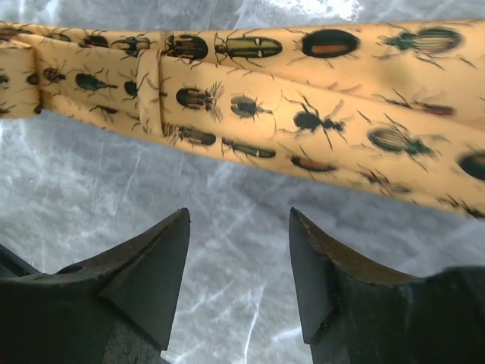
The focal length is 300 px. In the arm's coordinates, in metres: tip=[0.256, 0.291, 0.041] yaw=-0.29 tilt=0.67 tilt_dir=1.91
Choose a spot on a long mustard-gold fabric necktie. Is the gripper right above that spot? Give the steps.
Long mustard-gold fabric necktie: pixel (369, 108)
Spot straight below the gripper: (259, 197)
Offset right in the picture ~ 0.054 m
Offset up in the picture ~ 0.054 m
Picture right, in the arm's axes = (cos(yaw), sin(yaw)) = (cos(-0.29), sin(-0.29)) = (0.958, -0.286)
Picture up, in the arm's axes = (-sin(yaw), cos(yaw)) = (0.286, 0.958)
Move = offset right * picture right + offset up * picture up = 0.054 * (0.958, -0.286) + 0.054 * (0.286, 0.958) = (0.067, 0.036) m
Goal = tip + move = (0.256, 0.291) + (0.067, 0.036) = (0.323, 0.327) m
Distance to move = sqrt(0.067**2 + 0.036**2) = 0.076 m
Lined up (within 0.02 m)? 0.076 >= 0.02, so no
